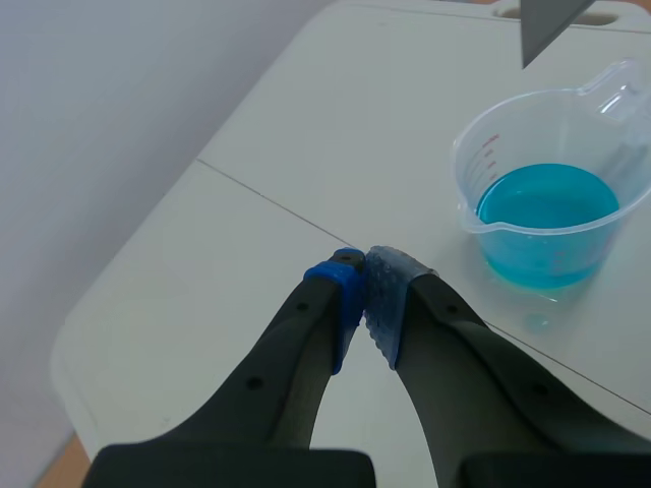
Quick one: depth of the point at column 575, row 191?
10 in.
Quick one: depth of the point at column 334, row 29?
18 in.
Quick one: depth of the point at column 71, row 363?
16 in.
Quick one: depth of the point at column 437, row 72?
14 in.
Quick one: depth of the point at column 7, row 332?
20 in.
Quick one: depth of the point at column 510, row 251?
9 in.
